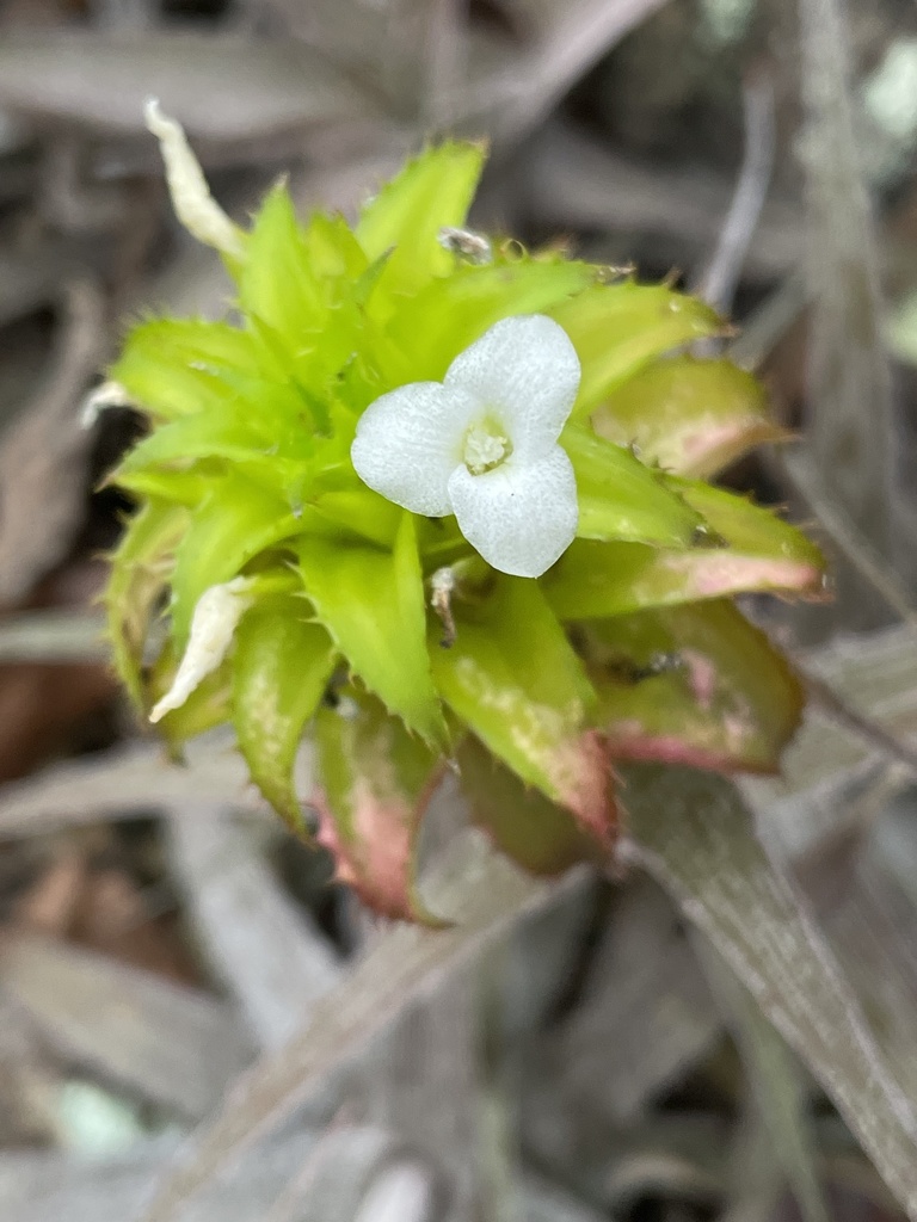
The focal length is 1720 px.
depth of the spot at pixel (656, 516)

0.101 m

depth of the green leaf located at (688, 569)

0.110 m

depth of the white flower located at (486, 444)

0.100 m

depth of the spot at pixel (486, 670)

0.110 m

